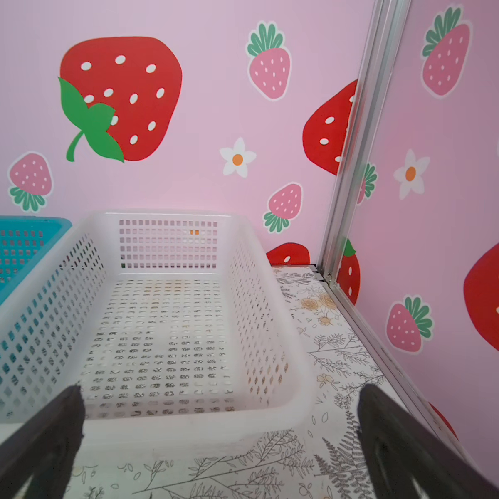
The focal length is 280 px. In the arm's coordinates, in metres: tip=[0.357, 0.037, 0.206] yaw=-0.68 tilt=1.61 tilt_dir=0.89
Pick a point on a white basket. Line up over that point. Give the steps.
White basket: pixel (146, 312)
Where the gripper would land: below the picture
Gap right in the picture ≈ -0.095 m
Gap up in the picture ≈ 0.264 m
Picture right, in the arm's axes = (cos(yaw), sin(yaw)) = (cos(-0.68), sin(-0.68)) = (0.778, -0.629)
Picture up, in the arm's axes = (-sin(yaw), cos(yaw)) = (0.629, 0.778)
Move = gap right × picture right + gap up × picture up = -0.095 × (0.778, -0.629) + 0.264 × (0.629, 0.778) = (0.092, 0.265) m
Goal = tip + move = (0.357, 0.037) + (0.092, 0.265) = (0.449, 0.302) m
Distance to move = √(0.092² + 0.265²) = 0.281 m
Lined up before the move (within 0.02 m)? 0.281 ≥ 0.02, so no
